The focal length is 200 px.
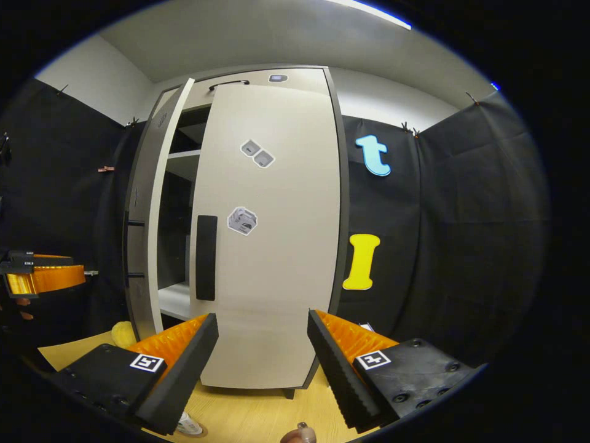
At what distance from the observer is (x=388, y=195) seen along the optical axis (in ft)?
3.302

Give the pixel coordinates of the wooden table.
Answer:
(245,415)

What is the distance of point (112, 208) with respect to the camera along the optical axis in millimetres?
616

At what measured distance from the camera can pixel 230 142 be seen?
0.329 metres

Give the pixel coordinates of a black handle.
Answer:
(206, 257)

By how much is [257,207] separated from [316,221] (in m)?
0.106

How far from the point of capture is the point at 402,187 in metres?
1.005

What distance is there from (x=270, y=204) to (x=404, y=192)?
96.7 centimetres

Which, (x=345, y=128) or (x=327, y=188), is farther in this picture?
(x=345, y=128)

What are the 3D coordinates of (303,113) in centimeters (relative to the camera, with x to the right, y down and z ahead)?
(2.8, -25.1, 35.2)

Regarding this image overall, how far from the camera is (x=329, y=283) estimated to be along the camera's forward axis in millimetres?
337

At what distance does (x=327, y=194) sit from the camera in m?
0.345

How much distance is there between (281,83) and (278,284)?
524mm

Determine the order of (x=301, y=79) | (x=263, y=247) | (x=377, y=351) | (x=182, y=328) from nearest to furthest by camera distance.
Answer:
(x=377, y=351) < (x=182, y=328) < (x=263, y=247) < (x=301, y=79)

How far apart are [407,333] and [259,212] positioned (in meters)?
1.218

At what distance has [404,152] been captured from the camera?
1023 mm

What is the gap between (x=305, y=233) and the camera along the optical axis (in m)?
0.338

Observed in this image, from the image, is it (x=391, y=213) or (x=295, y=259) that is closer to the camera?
(x=295, y=259)

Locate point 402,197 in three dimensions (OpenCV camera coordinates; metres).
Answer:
(0.624, -0.153, 1.004)
